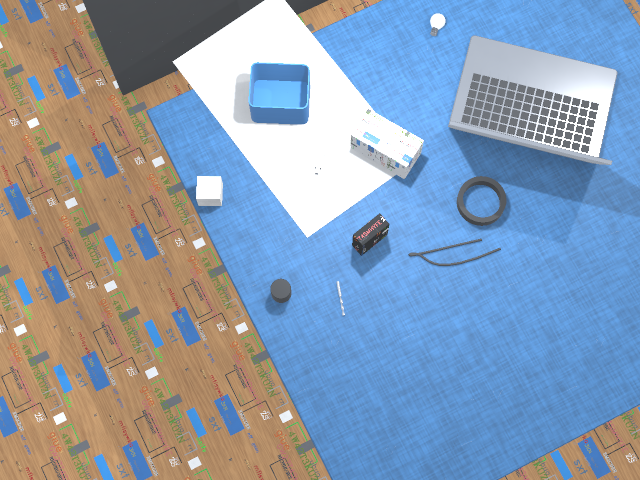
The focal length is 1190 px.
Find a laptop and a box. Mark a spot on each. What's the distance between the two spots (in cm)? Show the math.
Laptop: at (534, 99), depth ≈ 242.8 cm
Box: at (370, 234), depth ≈ 228.3 cm
Difference in the image plane ≈ 44.0 cm
Depth difference = 242.8 - 228.3 = 14.5 cm
Total distance = √(difference in the image plane² + depth difference²) = √(44.0² + 14.5²) = 46.3 cm
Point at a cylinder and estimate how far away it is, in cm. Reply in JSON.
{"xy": [281, 290], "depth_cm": 229.6}
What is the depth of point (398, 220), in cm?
237.2
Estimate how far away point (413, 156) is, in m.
2.329
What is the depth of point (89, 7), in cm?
267.0
